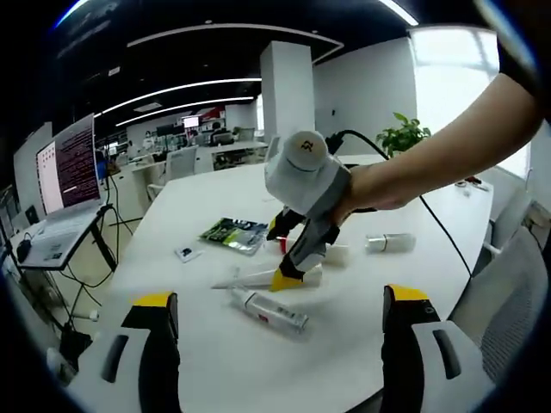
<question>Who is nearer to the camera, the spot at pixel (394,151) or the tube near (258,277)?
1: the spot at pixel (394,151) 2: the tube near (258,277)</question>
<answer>2</answer>
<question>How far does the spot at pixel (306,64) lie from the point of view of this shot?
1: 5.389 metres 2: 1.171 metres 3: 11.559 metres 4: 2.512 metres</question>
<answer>4</answer>
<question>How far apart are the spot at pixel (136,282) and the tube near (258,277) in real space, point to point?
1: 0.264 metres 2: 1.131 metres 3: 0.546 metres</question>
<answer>1</answer>
